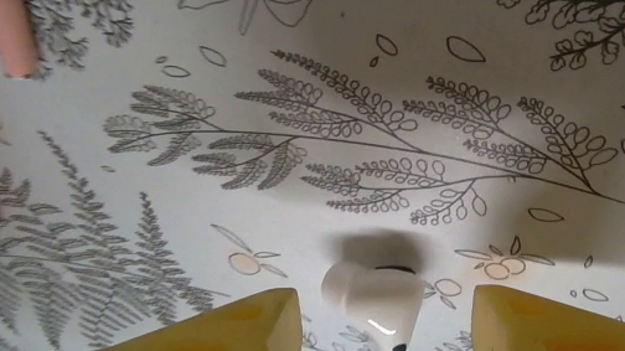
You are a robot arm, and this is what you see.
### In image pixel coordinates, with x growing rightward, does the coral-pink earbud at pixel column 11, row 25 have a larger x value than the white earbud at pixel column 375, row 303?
No

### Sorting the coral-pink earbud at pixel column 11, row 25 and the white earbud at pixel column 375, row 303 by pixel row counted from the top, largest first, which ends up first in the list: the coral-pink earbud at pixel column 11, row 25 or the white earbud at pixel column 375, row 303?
The white earbud

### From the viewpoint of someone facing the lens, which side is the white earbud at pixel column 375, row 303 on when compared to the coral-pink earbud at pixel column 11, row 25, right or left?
Left

